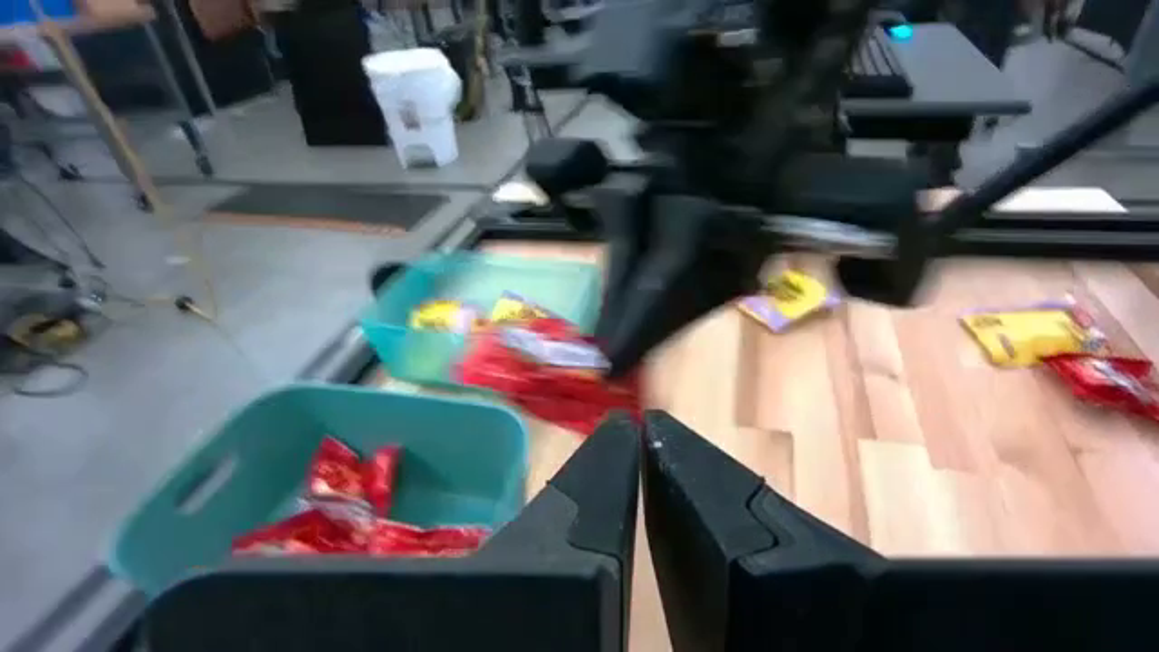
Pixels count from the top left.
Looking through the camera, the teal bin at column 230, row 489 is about 36.8 cm away.
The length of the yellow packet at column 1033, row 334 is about 9.1 cm.
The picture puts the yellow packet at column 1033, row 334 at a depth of 46.5 cm.
